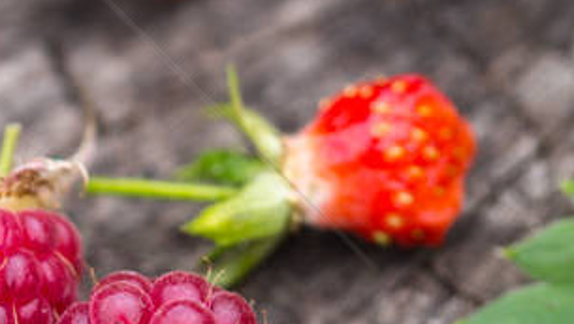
Measured from the camera, the berry stem near (155, 189) is 19.0 cm away.
